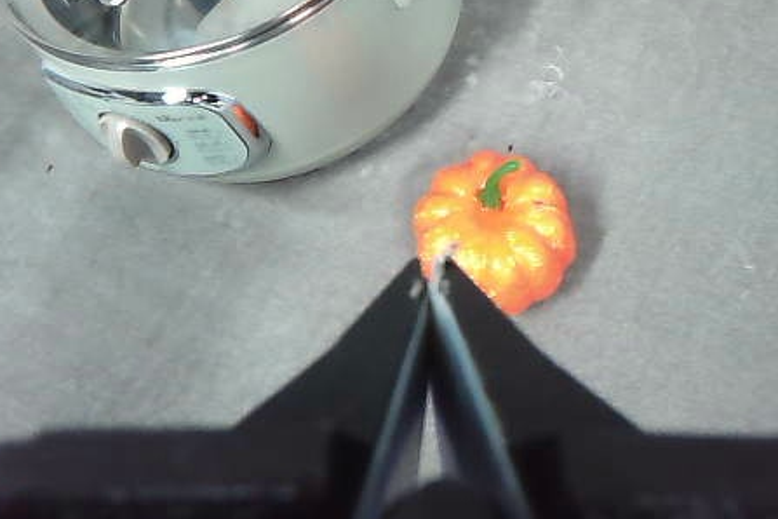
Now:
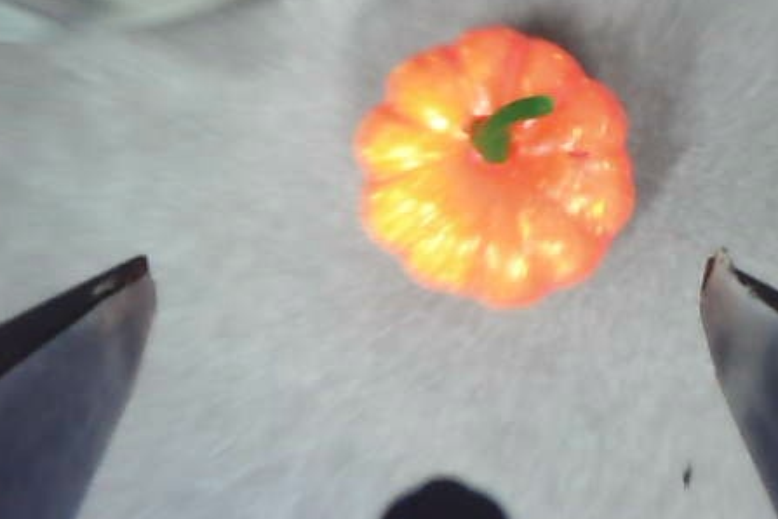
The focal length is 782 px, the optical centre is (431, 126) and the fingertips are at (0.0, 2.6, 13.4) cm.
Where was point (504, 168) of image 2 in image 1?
[497, 212]
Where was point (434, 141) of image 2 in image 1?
[457, 202]
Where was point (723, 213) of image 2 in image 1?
[633, 267]
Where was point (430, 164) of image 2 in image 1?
[456, 213]
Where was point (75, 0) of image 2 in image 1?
[262, 143]
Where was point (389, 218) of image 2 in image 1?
[434, 245]
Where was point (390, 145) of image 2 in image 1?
[433, 208]
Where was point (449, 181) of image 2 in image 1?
[467, 221]
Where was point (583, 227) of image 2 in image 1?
[544, 241]
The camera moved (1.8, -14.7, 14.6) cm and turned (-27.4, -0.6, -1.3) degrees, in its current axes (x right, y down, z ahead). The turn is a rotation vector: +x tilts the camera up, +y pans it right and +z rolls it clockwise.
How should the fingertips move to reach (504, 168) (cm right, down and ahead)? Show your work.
Match in image 1: (497, 212)
Lens distortion: small
Corrected for the turn = (497, 212) rotated by (27.4, 0.6, 1.3) degrees = (512, -174)
Disparity in y = -174 - 168 = -342 px
Pixels from centre = -174 - 126 = -300 px
Depth = (focal length · move down - pixels from centre · move ahead) / disparity = (782 · (-14.7) - (-300) · 14.6) / (-342) = (-11495.4 - (-4380)) / (-342) = -7115.4 / (-342) = 20.8 cm
Right of the camera = (x - centre x) · depth / focal length = (504 - 431) · 20.8 / 782 = 1.9 cm
Down from the camera = (y - centre y) · depth / focal length = (168 - 126) · 20.8 / 782 = 1.1 cm
Offset = (right, down, depth) - fingertips = (1.9, 1.1, 20.8) - (0.0, 2.6, 13.4) = (1.9, -1.5, 7.4) cm
Between the fingers? no
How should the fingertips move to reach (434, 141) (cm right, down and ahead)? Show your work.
Match in image 1: (457, 202)
Lens distortion: small
Corrected for the turn = (457, 202) rotated by (27.4, 0.6, 1.3) degrees = (470, -187)
Disparity in y = -187 - 141 = -328 px
Pixels from centre = -187 - 126 = -313 px
Depth = (focal length · move down - pixels from centre · move ahead) / disparity = (782 · (-14.7) - (-313) · 14.6) / (-328) = (-11495.4 - (-4569.8)) / (-328) = -6925.6 / (-328) = 21.1 cm
Right of the camera = (x - centre x) · depth / focal length = (434 - 431) · 21.1 / 782 = 0.1 cm
Down from the camera = (y - centre y) · depth / focal length = (141 - 126) · 21.1 / 782 = 0.4 cm
Offset = (right, down, depth) - fingertips = (0.1, 0.4, 21.1) - (0.0, 2.6, 13.4) = (0.1, -2.2, 7.7) cm
Between the fingers? no
